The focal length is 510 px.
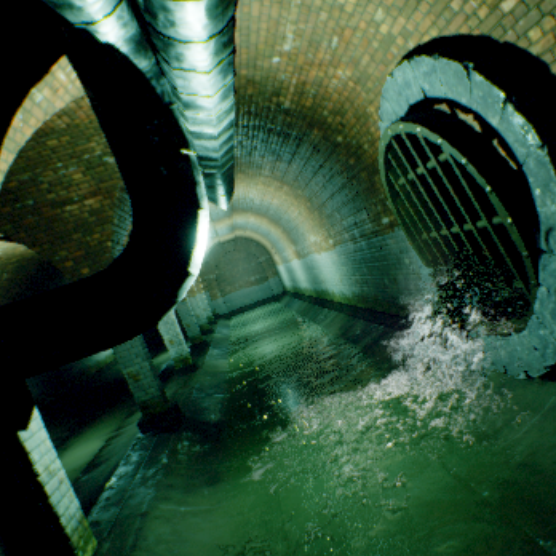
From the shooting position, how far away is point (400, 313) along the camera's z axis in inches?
381

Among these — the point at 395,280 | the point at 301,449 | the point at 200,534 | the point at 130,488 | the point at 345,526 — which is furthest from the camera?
the point at 395,280

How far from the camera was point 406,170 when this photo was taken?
18.7ft

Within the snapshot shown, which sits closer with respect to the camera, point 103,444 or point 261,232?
point 103,444

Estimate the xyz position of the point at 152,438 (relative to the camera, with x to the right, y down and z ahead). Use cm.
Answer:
(-199, 262, 828)

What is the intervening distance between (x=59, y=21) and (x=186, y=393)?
338 inches

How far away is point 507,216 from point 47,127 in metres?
5.45

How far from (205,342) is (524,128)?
52.6ft

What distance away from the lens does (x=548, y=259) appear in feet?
13.0

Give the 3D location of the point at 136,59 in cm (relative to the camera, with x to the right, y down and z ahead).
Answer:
(-101, -157, 412)

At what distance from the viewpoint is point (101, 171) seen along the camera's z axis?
7.88 metres

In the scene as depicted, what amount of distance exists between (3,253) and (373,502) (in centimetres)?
1120

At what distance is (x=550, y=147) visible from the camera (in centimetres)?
363

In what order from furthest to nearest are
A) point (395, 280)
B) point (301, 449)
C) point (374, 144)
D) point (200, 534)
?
point (395, 280) → point (374, 144) → point (301, 449) → point (200, 534)

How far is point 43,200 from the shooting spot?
313 inches

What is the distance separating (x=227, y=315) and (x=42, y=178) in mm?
26176

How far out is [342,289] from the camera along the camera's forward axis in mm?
14451

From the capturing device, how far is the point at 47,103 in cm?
497

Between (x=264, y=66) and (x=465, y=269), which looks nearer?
(x=465, y=269)

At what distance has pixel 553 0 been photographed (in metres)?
3.34

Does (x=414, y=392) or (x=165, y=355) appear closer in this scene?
(x=414, y=392)

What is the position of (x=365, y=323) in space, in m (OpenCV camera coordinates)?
(2.08, 1.11, 11.87)

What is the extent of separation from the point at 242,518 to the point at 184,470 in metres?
1.70
